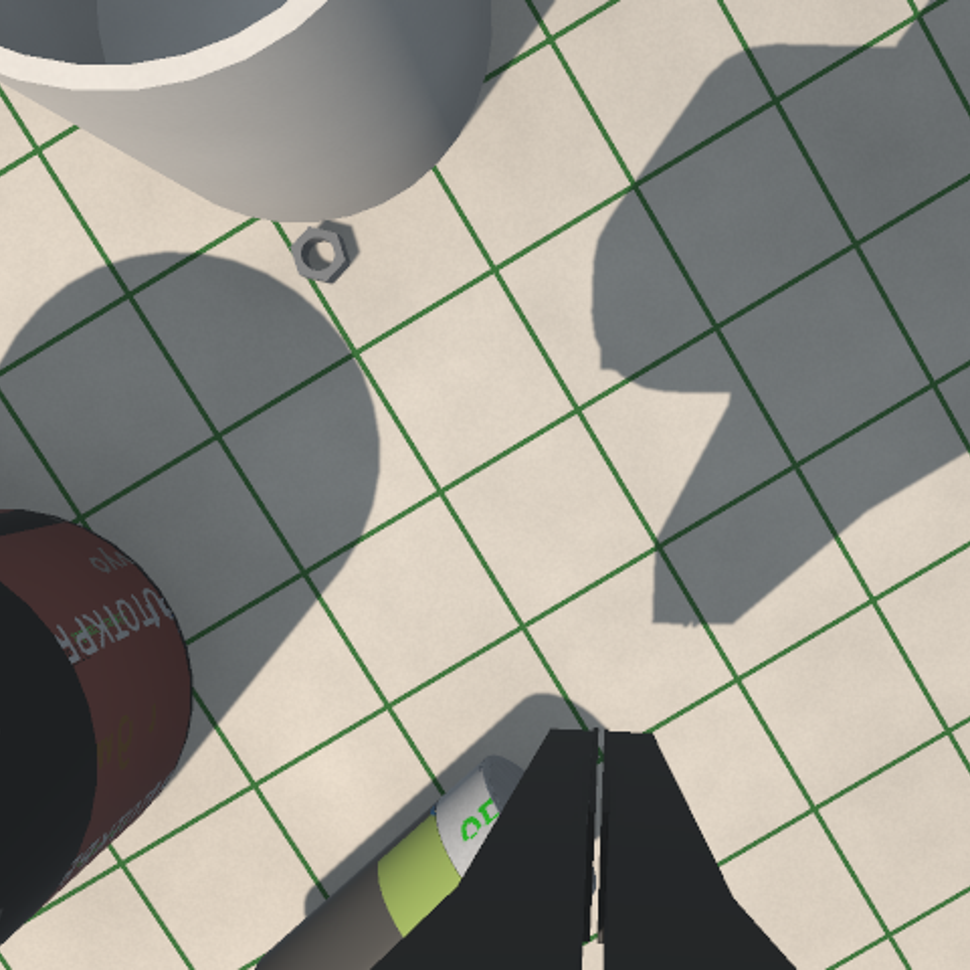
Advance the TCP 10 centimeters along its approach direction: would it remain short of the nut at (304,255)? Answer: no
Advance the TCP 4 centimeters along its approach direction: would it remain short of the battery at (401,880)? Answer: no
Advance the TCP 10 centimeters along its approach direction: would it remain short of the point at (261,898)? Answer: no
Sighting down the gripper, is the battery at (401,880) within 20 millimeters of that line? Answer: no
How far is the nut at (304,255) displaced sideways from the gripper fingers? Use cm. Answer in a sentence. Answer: The side offset from the fingertips to the nut at (304,255) works out to 6.0 centimeters to the left.
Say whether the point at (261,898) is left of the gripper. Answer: yes
